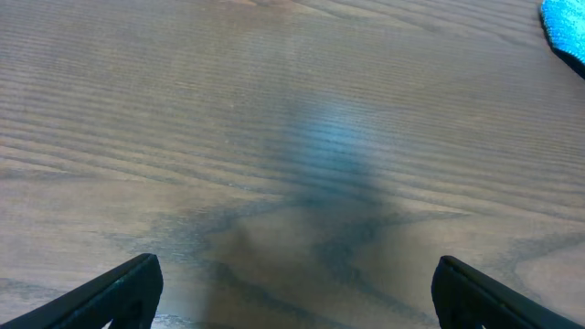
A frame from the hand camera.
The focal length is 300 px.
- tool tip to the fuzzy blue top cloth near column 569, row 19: 38.7 centimetres
